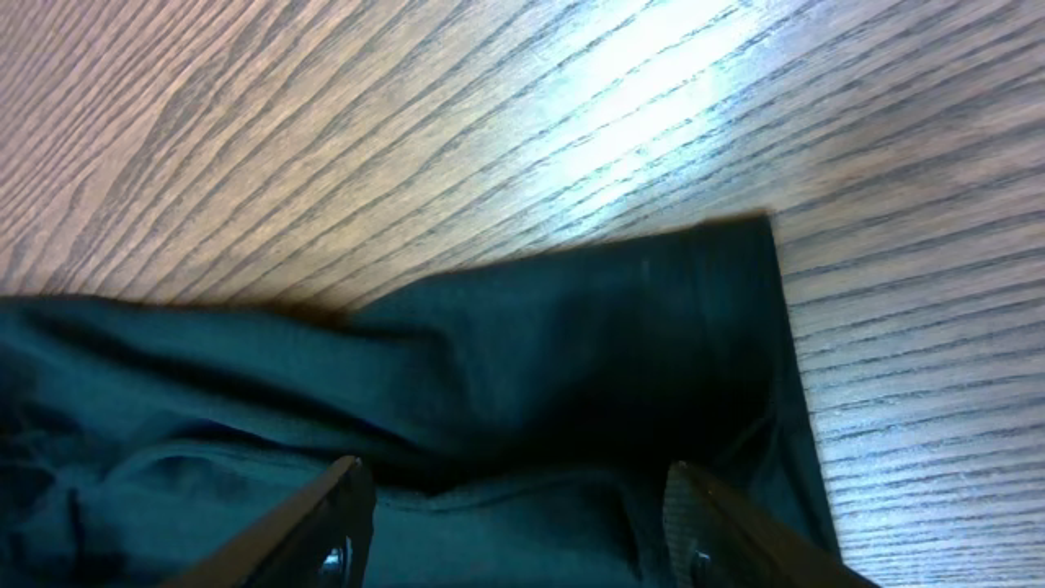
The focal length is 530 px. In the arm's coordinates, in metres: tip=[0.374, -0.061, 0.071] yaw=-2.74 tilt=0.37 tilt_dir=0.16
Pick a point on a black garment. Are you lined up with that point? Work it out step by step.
Black garment: at (557, 369)
Spot straight below the gripper: (606, 327)
Error right in the picture ≈ -0.015 m
Error up in the picture ≈ -0.018 m
Picture right, in the arm's axes = (cos(yaw), sin(yaw)) = (cos(-2.74), sin(-2.74)) = (-0.920, -0.391)
Picture up, in the arm's axes = (-sin(yaw), cos(yaw)) = (0.391, -0.920)
Move = error right · picture right + error up · picture up = -0.015 · (-0.920, -0.391) + (-0.018) · (0.391, -0.920) = (0.007, 0.022) m
Target = tip + move = (0.374, -0.061) + (0.007, 0.022) = (0.381, -0.039) m
Length of the move = √(0.007² + 0.022²) = 0.023 m
Lined up (within 0.02 m)? 0.023 ≥ 0.02, so no
